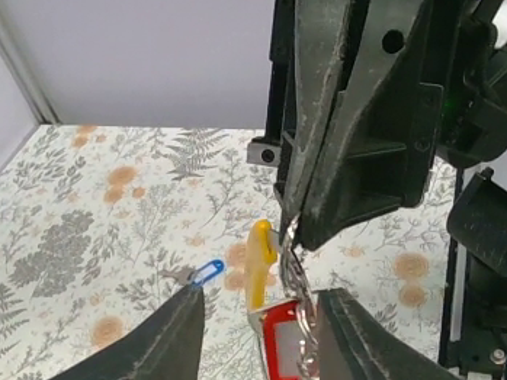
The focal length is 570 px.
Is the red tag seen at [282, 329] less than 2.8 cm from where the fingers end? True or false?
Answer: false
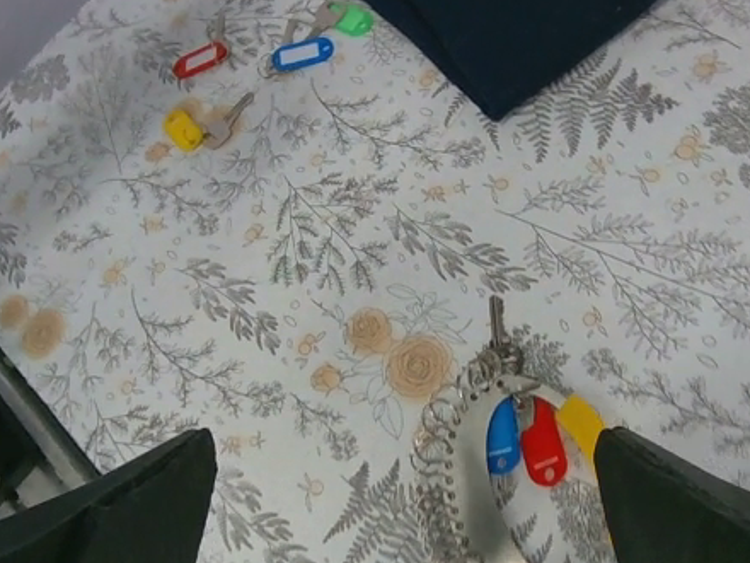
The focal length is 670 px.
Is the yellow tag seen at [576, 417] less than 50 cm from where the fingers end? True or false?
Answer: true
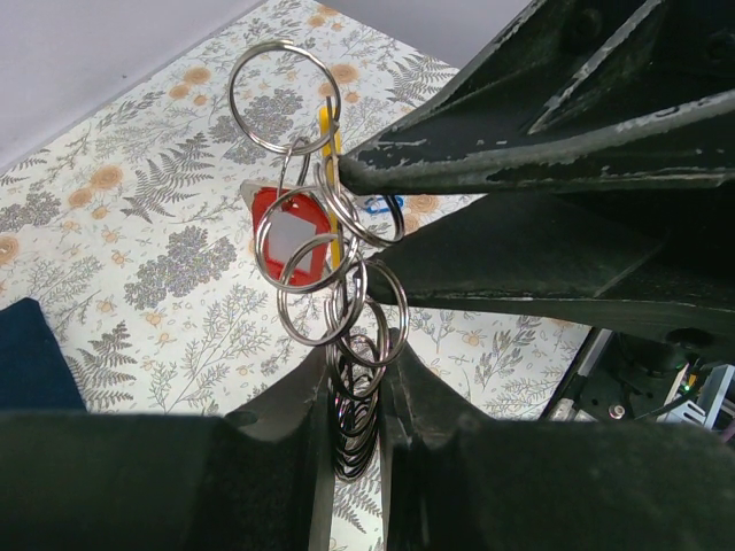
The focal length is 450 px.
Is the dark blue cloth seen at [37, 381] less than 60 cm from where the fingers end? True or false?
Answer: true
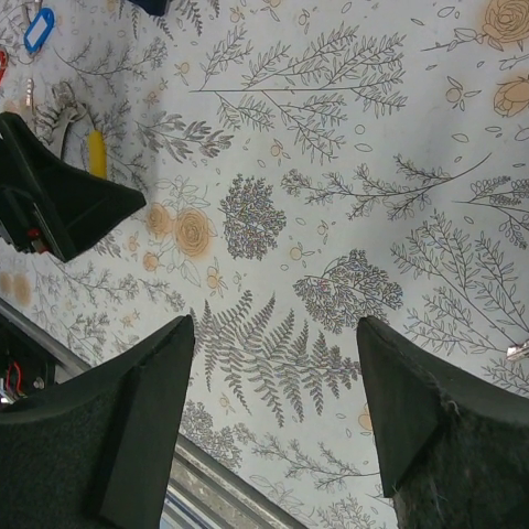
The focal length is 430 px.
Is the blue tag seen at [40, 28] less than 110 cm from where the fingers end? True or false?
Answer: true
